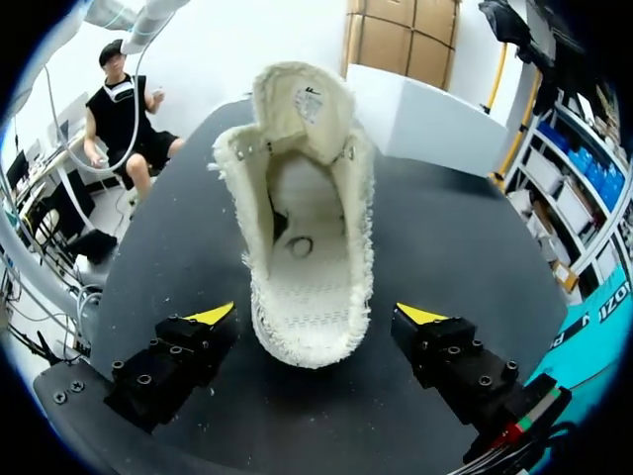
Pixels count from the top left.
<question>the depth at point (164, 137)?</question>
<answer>The camera sees point (164, 137) at a depth of 0.886 m.</answer>
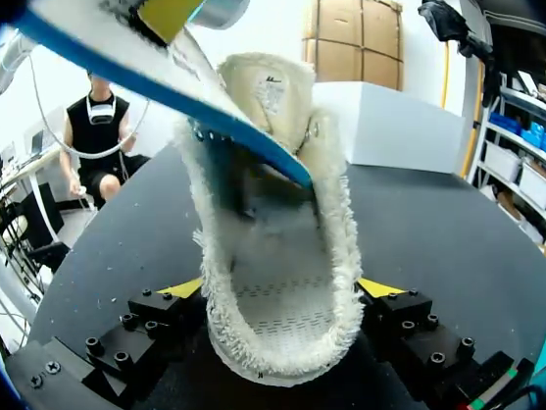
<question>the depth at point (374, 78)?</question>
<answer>The camera sees point (374, 78) at a depth of 1.185 m.</answer>
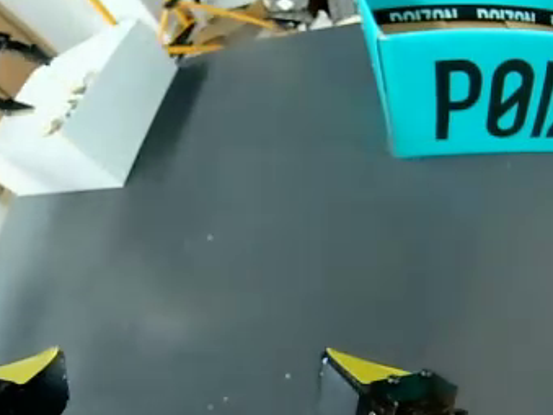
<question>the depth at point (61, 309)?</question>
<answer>The camera sees point (61, 309) at a depth of 0.420 m.</answer>
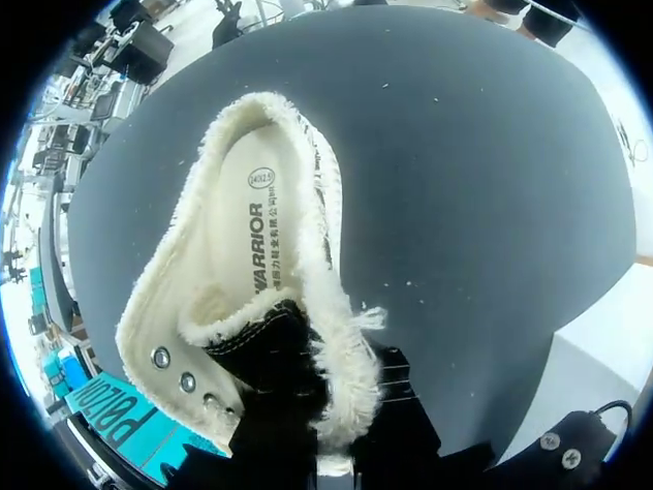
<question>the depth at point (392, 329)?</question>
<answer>The camera sees point (392, 329) at a depth of 0.134 m.</answer>
